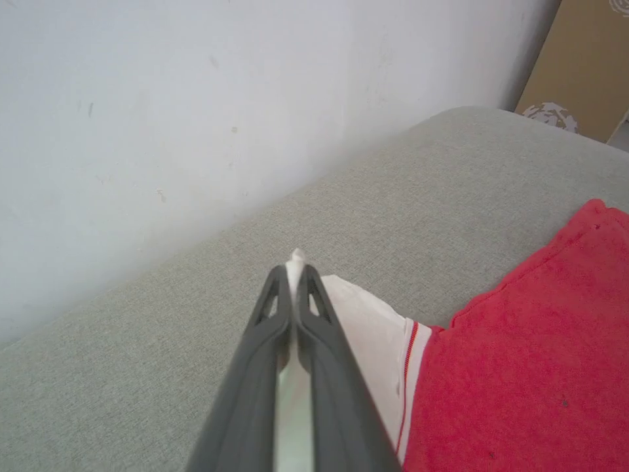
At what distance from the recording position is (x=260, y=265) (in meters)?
0.312

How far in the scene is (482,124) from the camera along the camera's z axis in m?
0.516

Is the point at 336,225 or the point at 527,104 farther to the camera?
the point at 527,104

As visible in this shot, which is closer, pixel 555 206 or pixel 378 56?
pixel 555 206

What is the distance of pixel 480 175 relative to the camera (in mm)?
411

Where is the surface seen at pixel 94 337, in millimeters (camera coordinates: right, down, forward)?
(-188, 86, 261)

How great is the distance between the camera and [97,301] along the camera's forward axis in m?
0.291

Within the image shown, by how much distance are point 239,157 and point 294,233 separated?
204 millimetres

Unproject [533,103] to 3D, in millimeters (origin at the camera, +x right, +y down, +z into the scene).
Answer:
(626, -380, 933)

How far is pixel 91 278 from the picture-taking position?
1.401 feet

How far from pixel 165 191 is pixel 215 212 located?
0.089m

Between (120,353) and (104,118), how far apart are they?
25.4cm

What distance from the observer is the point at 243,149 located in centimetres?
48.2

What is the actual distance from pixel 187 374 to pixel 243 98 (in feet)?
1.176

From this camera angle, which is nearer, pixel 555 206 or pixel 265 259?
pixel 265 259

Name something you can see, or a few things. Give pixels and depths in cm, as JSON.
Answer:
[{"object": "plain white wall", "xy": [84, 99], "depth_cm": 32.4}]

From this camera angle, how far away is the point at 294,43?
44.7 cm

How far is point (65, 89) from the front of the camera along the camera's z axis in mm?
309
